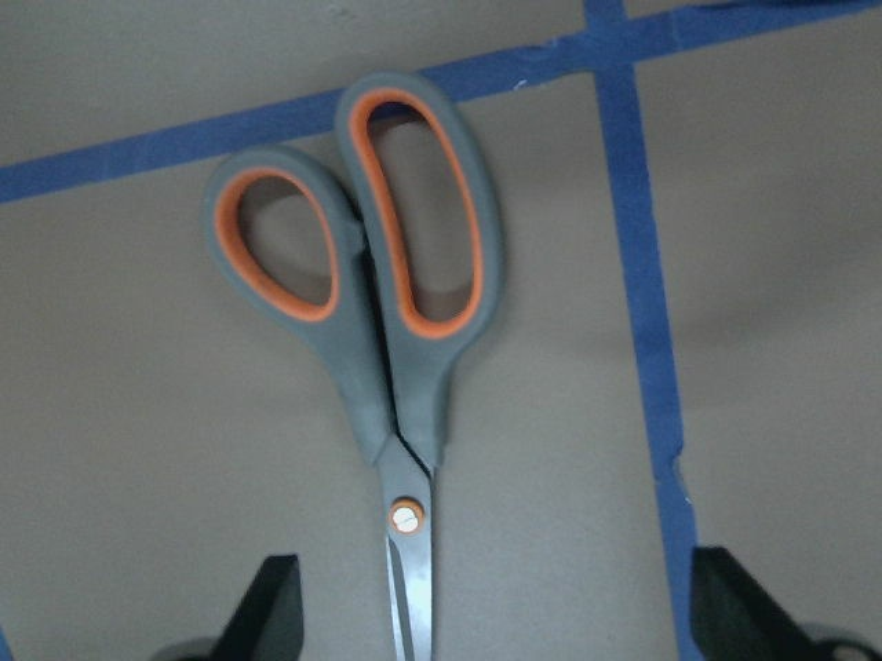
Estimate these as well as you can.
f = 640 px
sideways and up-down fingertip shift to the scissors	left by 3 cm / up by 5 cm
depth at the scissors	18 cm
